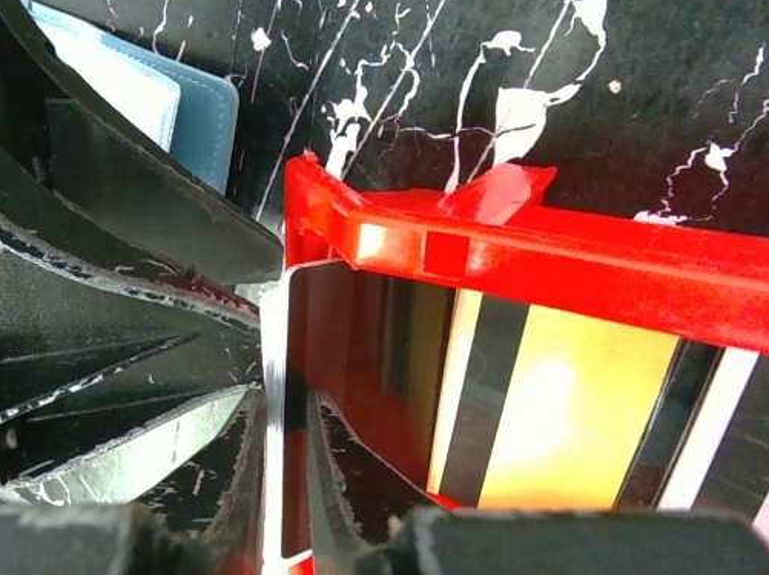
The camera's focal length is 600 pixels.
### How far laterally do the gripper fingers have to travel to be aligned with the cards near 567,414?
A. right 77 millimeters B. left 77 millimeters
A.

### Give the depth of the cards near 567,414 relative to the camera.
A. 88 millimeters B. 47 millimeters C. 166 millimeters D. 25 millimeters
C.

